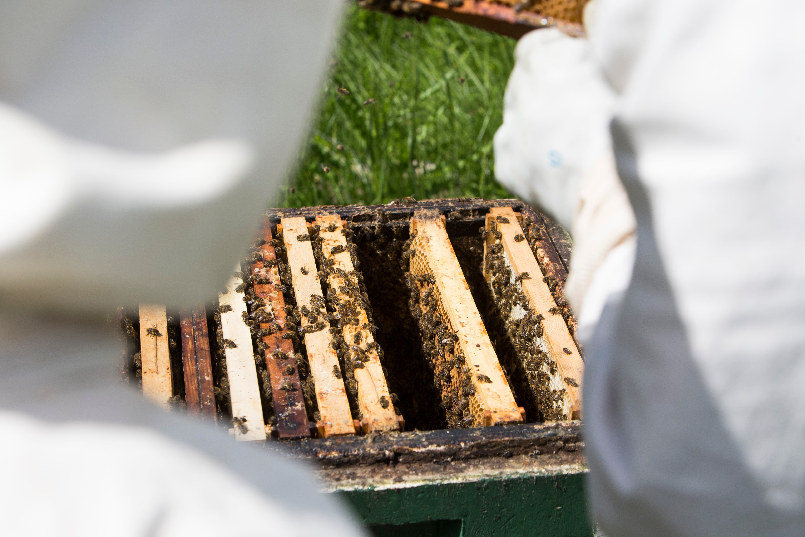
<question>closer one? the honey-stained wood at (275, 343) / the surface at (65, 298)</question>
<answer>surface at (65, 298)</answer>
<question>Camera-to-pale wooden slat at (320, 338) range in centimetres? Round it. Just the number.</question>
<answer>91</answer>
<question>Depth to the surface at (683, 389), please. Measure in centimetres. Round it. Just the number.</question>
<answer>51</answer>
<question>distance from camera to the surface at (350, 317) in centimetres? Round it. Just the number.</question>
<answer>94</answer>
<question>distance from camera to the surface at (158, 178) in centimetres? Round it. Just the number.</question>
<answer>43</answer>
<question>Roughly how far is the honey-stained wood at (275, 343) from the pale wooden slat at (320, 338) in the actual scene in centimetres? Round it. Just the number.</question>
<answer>4</answer>
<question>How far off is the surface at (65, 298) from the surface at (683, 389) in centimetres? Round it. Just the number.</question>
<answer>30</answer>
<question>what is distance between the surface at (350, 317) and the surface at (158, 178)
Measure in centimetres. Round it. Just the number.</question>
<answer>52</answer>
